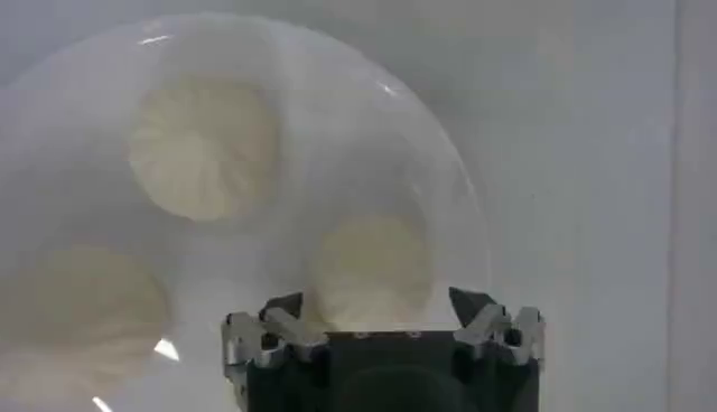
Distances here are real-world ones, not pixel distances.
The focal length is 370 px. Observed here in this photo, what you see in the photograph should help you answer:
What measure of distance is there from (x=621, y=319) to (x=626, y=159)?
135mm

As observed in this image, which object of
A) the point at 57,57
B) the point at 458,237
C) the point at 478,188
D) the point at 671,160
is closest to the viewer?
the point at 57,57

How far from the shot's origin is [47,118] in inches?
7.32

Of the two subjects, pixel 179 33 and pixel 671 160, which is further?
pixel 671 160

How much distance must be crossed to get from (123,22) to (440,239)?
233 mm

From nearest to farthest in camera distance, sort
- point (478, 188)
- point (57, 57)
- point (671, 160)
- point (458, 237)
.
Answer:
1. point (57, 57)
2. point (458, 237)
3. point (478, 188)
4. point (671, 160)

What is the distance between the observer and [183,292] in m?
0.214

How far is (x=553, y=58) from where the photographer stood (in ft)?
0.947

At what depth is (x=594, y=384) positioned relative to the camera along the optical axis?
0.299 m

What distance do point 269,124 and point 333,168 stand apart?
47 mm

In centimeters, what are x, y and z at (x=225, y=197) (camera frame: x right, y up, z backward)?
(-8.2, 0.8, -22.0)

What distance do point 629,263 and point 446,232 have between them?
7.29 inches

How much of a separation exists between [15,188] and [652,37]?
1.549 feet

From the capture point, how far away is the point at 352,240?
8.94 inches

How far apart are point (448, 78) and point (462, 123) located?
34 mm

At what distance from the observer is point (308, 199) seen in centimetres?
23.3

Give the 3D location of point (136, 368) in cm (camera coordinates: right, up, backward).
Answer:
(-12.9, -9.0, -20.7)

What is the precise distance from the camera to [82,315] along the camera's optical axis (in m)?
0.199

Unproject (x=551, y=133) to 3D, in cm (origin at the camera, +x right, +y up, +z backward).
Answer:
(15.1, 6.1, -28.7)

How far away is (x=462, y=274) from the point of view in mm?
244

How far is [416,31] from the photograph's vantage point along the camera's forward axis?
0.259 m

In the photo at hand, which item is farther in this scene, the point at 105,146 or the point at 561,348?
the point at 561,348

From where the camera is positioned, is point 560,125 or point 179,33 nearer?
point 179,33
